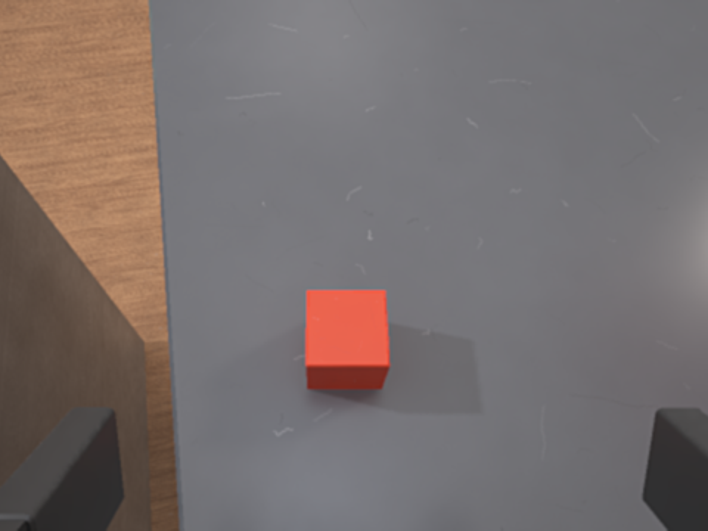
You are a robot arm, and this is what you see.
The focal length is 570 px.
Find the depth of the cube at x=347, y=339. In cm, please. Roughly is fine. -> around 20 centimeters
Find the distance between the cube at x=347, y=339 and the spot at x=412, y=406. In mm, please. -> around 43 millimeters
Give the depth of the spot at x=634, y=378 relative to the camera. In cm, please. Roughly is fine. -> around 23 centimeters
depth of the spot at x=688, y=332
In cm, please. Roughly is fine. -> around 24 centimeters
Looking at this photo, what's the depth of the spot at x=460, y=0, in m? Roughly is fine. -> around 0.34 meters
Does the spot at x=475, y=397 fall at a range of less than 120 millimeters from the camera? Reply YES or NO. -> NO
